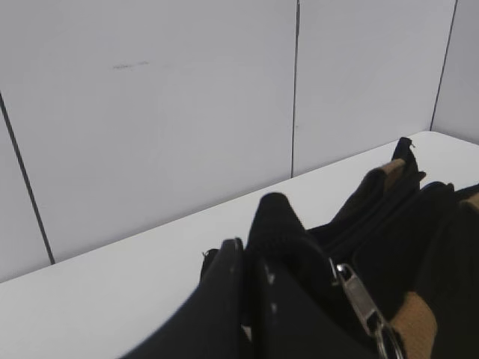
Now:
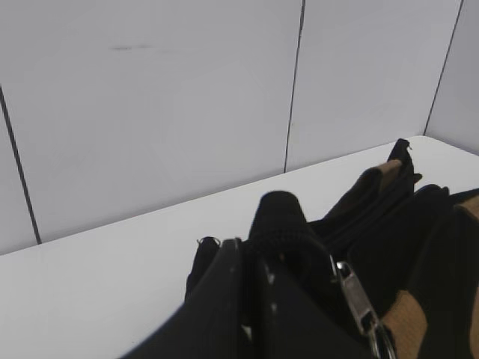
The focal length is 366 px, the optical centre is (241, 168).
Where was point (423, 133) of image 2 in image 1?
[430, 128]
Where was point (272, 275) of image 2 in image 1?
on the gripper
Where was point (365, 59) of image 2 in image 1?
[364, 59]
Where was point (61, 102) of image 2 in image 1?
[66, 123]
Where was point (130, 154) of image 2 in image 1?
[137, 169]
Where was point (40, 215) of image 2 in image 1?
[51, 235]
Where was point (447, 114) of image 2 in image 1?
[451, 107]
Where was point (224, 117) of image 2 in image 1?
[227, 126]
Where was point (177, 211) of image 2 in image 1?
[186, 222]
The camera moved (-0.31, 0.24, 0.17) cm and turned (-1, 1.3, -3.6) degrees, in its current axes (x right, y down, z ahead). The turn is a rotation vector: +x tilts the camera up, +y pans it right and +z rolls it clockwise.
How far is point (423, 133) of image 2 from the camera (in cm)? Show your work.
Same point in image 1: (430, 128)
Lens distortion: small
Corrected for the turn = (430, 128) rotated by (1, -1.3, 3.6) degrees = (422, 134)
Parallax in x = 422 - 423 = -1 px, too small to triangulate
Depth: about 79.4 cm
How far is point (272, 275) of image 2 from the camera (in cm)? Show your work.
Same point in image 1: it moves with the camera, so can't triangulate
Depth: about 9.2 cm
